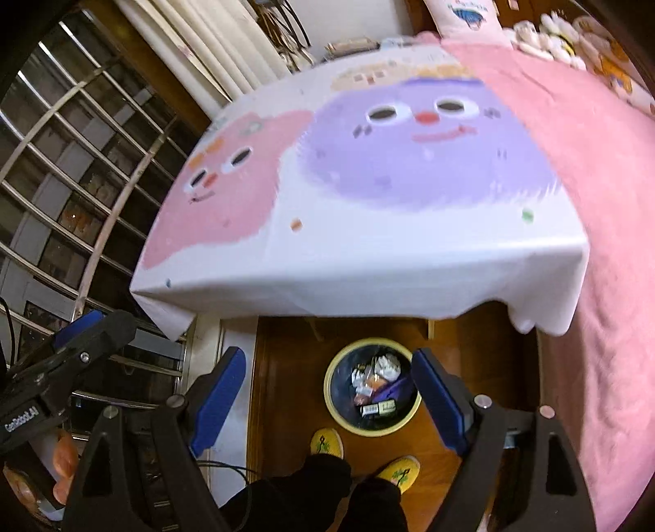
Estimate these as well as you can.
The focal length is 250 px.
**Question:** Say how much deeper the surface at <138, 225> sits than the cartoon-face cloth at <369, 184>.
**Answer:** ~12.0 inches.

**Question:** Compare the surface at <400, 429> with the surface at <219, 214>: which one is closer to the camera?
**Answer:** The surface at <219, 214>.

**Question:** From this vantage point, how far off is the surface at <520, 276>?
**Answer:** ~7.5 inches.

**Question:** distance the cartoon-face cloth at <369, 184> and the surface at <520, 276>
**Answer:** ~7.1 inches.

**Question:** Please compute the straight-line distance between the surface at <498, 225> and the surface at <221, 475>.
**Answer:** ~38.8 inches.

